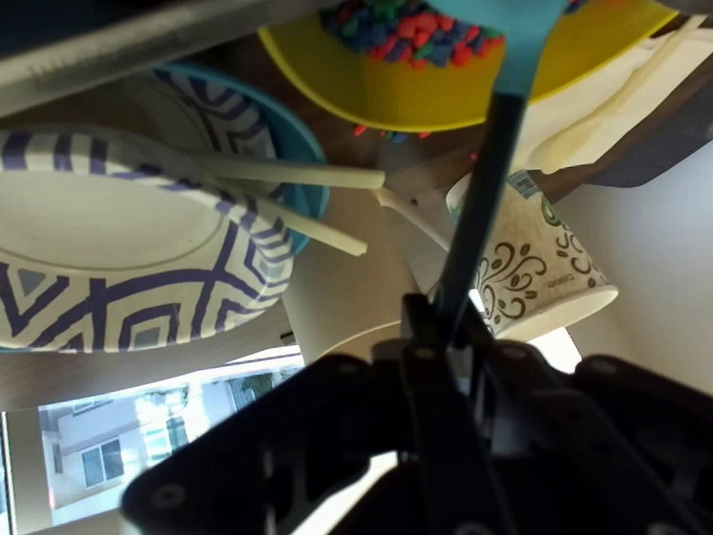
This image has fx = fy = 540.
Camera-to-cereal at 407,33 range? About 19 cm
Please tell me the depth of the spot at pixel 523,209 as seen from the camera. About 37 cm
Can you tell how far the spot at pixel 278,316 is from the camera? About 50 cm
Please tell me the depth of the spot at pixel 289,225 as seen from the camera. About 23 cm
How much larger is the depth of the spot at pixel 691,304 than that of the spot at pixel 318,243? About 128 cm
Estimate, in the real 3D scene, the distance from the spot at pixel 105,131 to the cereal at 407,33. About 10 cm
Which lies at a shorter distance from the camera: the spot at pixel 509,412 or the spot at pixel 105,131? The spot at pixel 509,412
